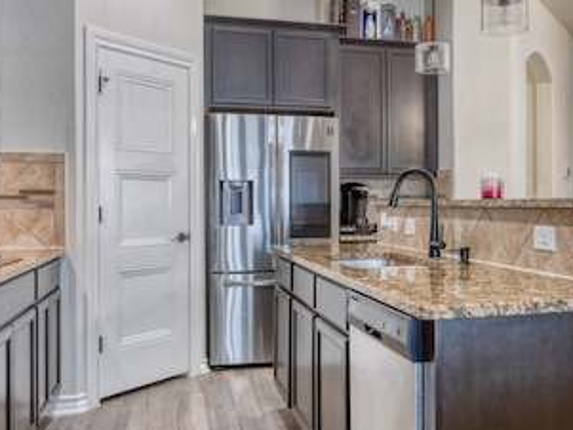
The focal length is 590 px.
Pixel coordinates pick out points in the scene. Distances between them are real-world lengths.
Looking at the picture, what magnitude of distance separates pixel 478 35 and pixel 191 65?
230cm

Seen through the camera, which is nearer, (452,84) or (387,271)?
(387,271)

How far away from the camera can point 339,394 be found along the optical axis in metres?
2.04

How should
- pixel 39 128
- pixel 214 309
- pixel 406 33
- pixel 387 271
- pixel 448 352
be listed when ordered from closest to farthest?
1. pixel 448 352
2. pixel 387 271
3. pixel 39 128
4. pixel 214 309
5. pixel 406 33

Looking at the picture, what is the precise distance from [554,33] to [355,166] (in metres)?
2.80

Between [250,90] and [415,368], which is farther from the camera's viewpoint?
[250,90]

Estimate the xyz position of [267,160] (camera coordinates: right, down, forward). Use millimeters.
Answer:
(-128, -387, 4173)

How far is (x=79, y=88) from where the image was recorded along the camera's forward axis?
330cm

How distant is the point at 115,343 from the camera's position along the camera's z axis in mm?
3483

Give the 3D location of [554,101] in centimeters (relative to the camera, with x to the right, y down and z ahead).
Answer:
(270, -114, 571)

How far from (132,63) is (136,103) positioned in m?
0.24

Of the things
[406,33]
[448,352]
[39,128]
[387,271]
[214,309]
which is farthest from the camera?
[406,33]

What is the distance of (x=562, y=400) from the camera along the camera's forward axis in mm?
1446

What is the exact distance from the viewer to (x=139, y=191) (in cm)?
361

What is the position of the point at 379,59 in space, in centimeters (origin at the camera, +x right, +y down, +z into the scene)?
(77, -128, 477)

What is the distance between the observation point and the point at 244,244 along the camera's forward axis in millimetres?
4151

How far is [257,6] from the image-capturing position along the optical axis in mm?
4919

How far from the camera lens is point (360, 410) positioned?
1.81 meters

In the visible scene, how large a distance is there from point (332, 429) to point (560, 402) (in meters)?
0.94

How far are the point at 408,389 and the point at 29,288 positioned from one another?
187cm

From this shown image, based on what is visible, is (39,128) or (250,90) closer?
(39,128)

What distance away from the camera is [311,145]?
14.0 ft

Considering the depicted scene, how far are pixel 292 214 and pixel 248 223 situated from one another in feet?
1.07
